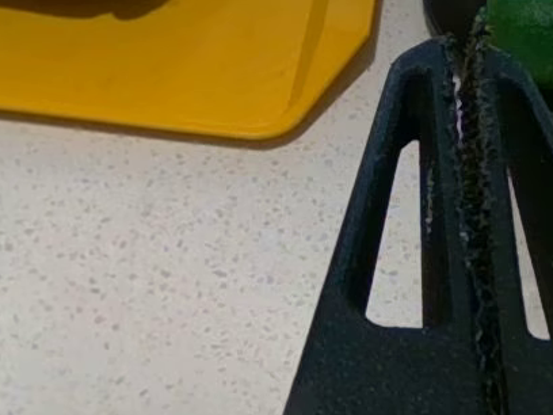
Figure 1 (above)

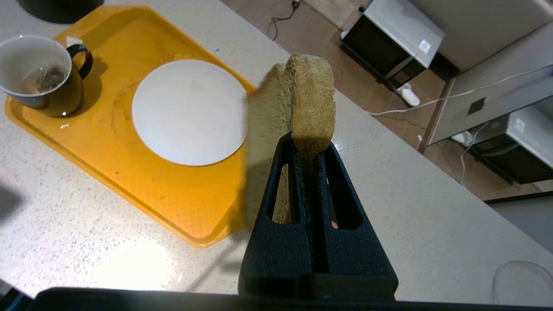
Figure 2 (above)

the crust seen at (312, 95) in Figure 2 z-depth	105 mm
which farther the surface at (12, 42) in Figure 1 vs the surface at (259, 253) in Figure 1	the surface at (12, 42) in Figure 1
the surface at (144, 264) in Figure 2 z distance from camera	430 mm
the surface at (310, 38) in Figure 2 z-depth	1749 mm
